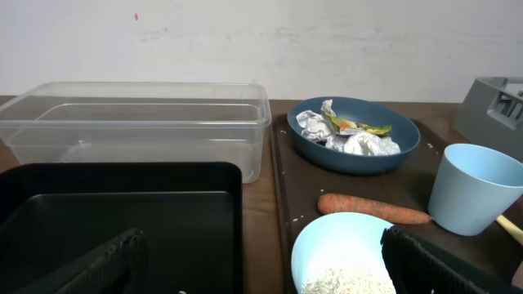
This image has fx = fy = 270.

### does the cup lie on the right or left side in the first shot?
right

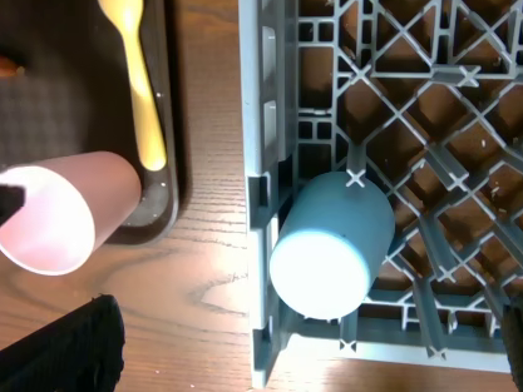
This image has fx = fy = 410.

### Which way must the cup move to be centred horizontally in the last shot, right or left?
right

